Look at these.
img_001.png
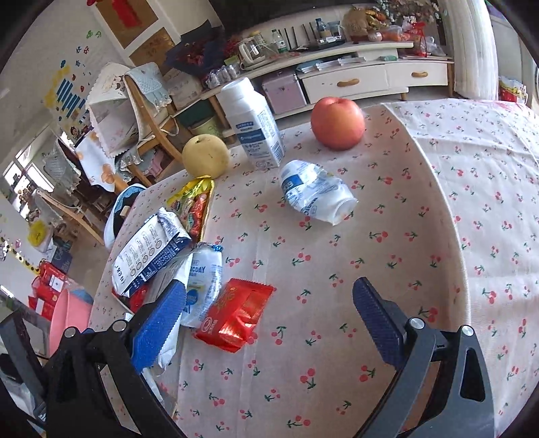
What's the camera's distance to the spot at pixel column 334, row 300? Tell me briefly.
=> 15.9 cm.
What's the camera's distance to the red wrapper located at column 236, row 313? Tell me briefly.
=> 16.4 cm from the camera.
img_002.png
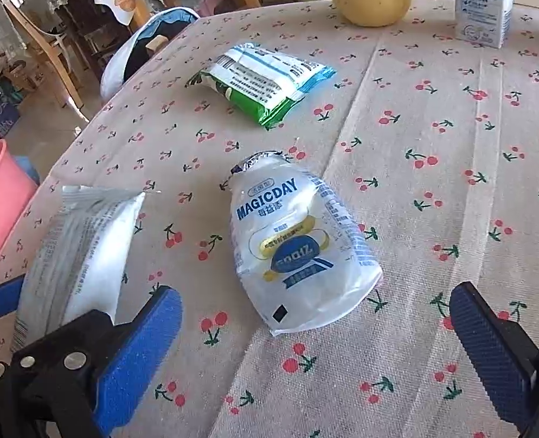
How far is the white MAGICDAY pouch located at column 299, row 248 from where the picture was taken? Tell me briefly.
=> Looks like 14.2 cm.
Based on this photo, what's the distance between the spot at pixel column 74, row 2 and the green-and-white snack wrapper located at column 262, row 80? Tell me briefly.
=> 149.5 cm or so.
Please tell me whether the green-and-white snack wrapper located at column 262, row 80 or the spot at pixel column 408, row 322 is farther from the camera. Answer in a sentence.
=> The green-and-white snack wrapper located at column 262, row 80 sits farther back.
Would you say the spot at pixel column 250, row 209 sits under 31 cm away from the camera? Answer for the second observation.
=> yes
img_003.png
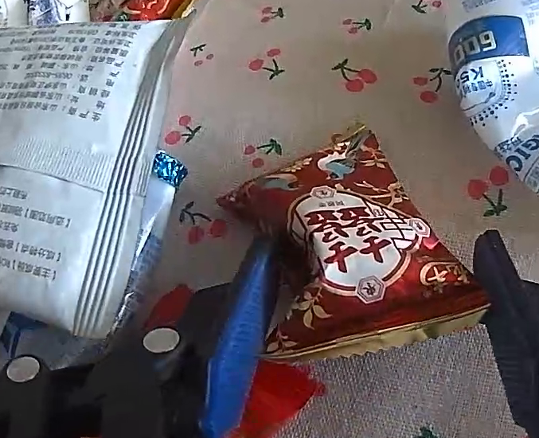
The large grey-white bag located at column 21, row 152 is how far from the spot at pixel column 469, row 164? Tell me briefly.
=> Roughly 13.1 cm.
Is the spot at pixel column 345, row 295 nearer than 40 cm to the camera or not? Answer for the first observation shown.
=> yes
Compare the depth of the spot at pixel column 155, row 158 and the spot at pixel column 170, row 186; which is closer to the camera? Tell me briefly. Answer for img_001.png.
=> The spot at pixel column 170, row 186, it seems.
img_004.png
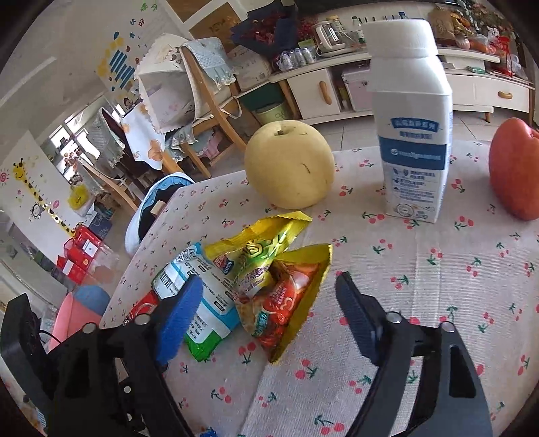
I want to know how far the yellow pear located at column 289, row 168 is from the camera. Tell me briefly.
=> Close to 15.3 cm.
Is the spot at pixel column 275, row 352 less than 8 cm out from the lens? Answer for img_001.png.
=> no
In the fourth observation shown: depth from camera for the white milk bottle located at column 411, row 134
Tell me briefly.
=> Somewhere near 8.4 cm.
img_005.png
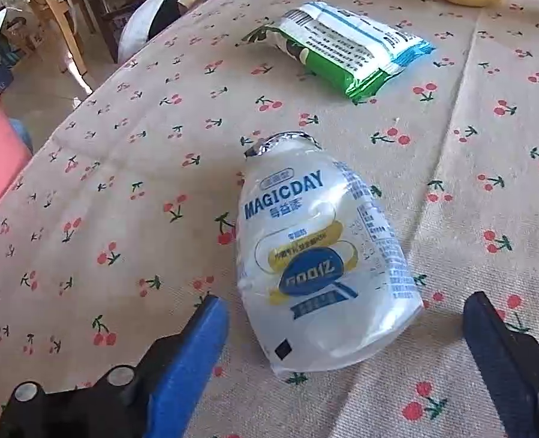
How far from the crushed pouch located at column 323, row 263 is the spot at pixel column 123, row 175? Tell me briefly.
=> Approximately 14.8 cm.
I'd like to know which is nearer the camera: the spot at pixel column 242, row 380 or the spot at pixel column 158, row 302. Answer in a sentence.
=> The closer one is the spot at pixel column 242, row 380.
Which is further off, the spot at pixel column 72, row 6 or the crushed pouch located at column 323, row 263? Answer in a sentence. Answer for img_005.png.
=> The spot at pixel column 72, row 6 is further.
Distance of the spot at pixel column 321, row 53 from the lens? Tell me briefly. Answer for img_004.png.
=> 82.1 cm or so.
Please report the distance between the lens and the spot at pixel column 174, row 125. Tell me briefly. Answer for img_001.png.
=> Roughly 132.2 cm from the viewpoint.
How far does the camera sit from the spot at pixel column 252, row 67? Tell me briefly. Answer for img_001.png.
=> Around 101.4 cm.
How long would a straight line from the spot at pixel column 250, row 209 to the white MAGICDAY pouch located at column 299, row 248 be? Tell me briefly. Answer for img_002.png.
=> Approximately 3.1 cm.
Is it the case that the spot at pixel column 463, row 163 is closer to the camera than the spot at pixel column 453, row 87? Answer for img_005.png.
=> yes
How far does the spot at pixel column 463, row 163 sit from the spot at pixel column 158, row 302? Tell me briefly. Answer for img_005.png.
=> ~14.6 cm
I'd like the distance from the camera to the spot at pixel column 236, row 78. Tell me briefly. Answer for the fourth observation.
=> Roughly 114.8 cm from the viewpoint.
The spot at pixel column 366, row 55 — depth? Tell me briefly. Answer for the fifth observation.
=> About 19.0 cm from the camera.
